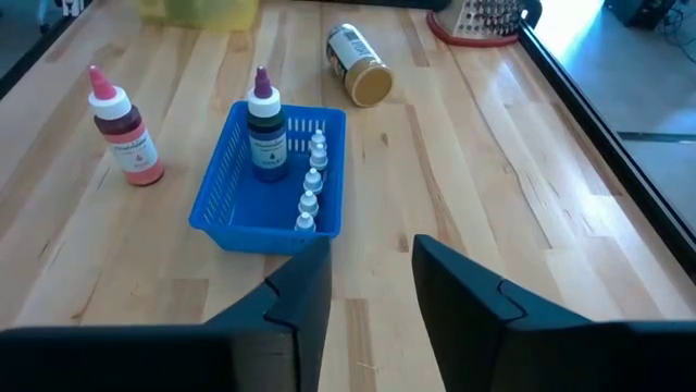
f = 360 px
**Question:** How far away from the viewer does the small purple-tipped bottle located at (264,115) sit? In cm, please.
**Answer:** Around 30.1 centimetres.

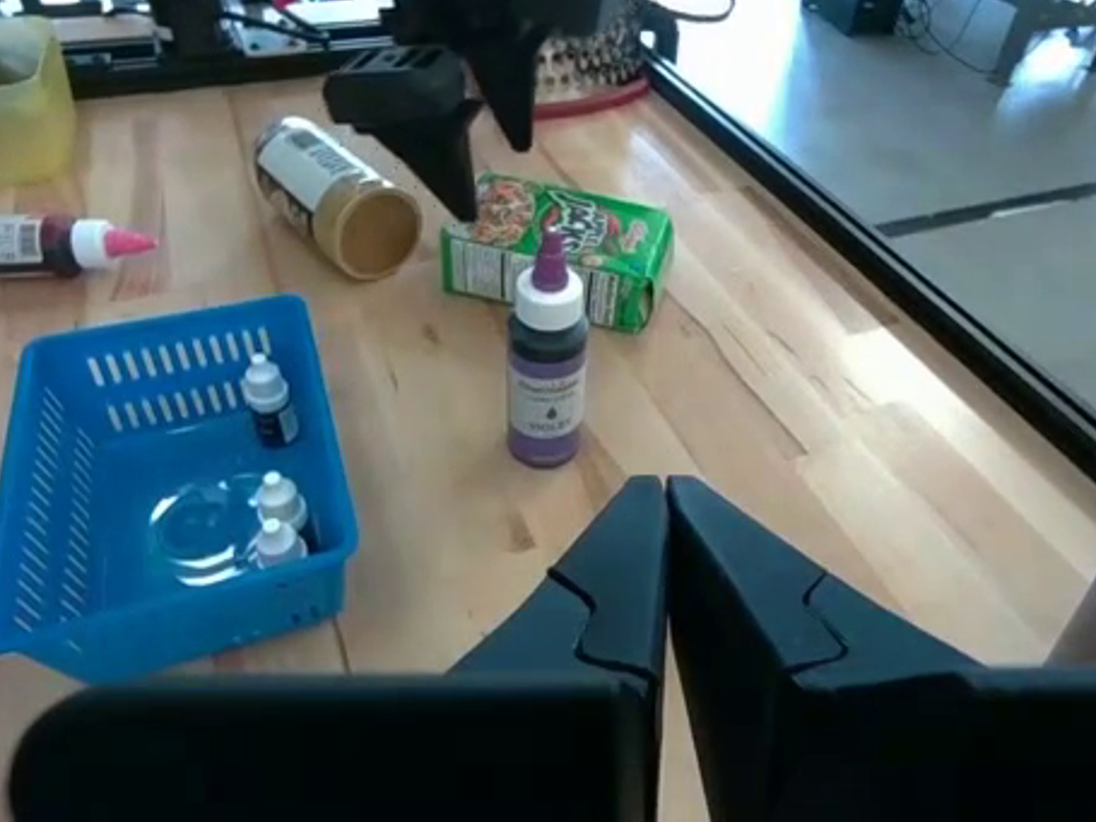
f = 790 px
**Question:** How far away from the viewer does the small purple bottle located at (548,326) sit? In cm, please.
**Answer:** Around 31.8 centimetres.

